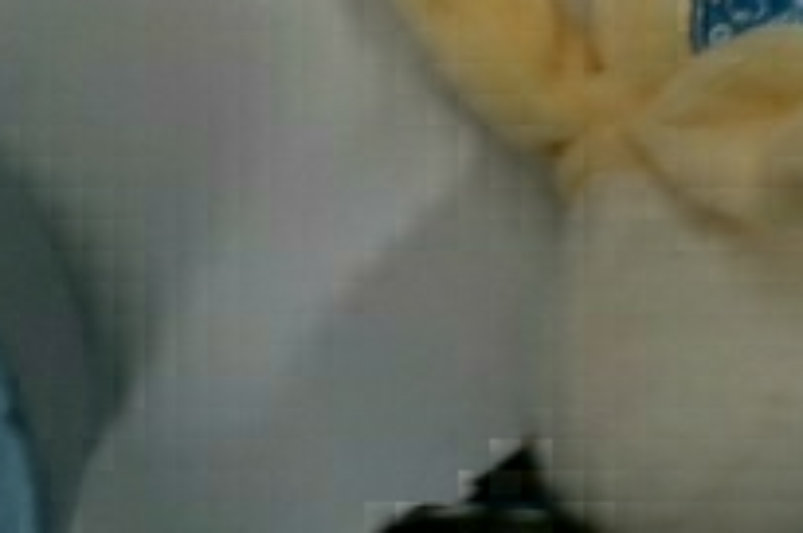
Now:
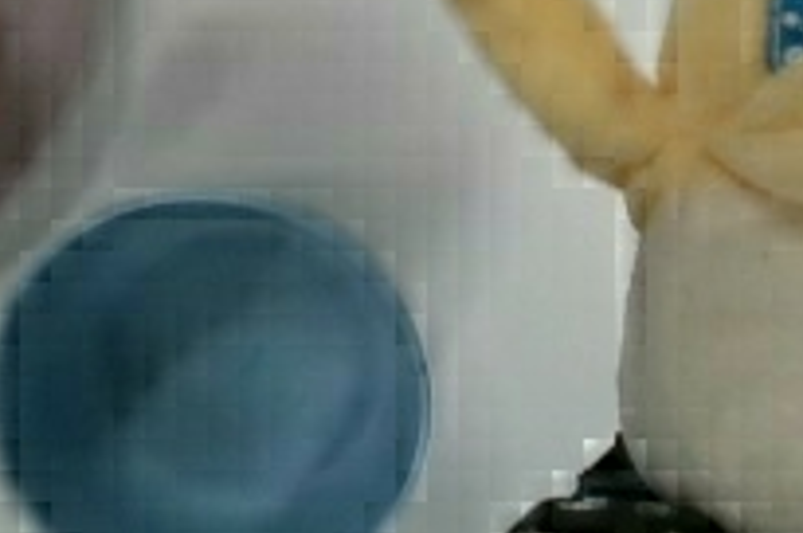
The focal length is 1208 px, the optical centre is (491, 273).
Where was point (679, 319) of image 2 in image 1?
moved
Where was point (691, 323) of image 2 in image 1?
moved
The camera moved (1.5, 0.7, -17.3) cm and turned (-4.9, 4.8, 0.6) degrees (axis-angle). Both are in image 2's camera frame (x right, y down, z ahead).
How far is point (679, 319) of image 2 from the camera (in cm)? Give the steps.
In image 1: it moved, so can't triangulate
Depth ≈ 14.8 cm
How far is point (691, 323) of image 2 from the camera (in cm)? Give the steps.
In image 1: it moved, so can't triangulate
Depth ≈ 14.7 cm
